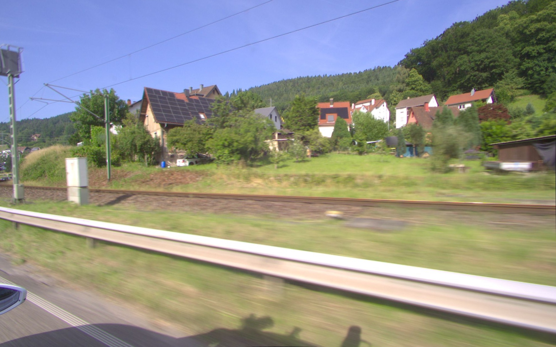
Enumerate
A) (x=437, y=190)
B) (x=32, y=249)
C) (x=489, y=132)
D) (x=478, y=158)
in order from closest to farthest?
(x=32, y=249), (x=437, y=190), (x=478, y=158), (x=489, y=132)

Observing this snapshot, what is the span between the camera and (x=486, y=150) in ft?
99.6

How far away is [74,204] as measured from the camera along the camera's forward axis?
970cm

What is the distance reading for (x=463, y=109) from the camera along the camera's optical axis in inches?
1188

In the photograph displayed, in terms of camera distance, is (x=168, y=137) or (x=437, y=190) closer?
(x=437, y=190)

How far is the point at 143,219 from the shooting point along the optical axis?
729cm

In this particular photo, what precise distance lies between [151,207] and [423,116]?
190ft

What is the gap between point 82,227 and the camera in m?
5.22

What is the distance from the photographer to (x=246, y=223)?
611cm

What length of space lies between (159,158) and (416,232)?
111ft

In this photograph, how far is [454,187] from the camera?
494 inches

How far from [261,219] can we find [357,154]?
3570cm

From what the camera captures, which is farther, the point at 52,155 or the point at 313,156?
the point at 52,155

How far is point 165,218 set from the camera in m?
7.25

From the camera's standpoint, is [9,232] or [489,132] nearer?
[9,232]

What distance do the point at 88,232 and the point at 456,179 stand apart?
1373 cm

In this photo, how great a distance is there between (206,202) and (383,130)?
56.0 m

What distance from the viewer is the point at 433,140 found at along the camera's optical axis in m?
18.3

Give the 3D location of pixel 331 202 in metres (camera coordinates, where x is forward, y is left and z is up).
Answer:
(8.36, -1.55, -0.67)

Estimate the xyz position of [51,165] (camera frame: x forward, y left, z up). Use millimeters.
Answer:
(45830, 36631, 1994)

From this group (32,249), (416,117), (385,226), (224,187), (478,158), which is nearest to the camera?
(385,226)

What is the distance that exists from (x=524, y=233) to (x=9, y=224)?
11.8 m

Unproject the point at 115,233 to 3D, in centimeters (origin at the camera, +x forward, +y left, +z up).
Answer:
(463, 266, -85)
